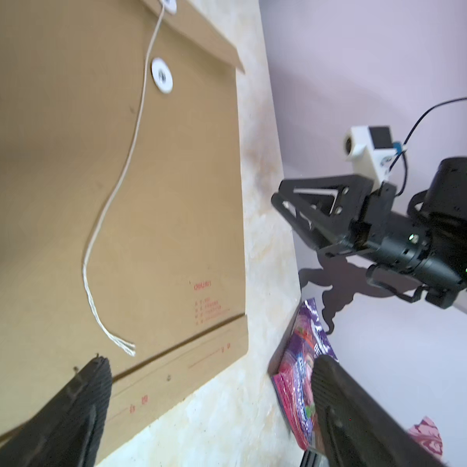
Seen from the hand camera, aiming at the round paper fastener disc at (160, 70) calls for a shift up.
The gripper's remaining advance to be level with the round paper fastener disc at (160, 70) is 17.5 centimeters.
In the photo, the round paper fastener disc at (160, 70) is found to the left of the gripper.
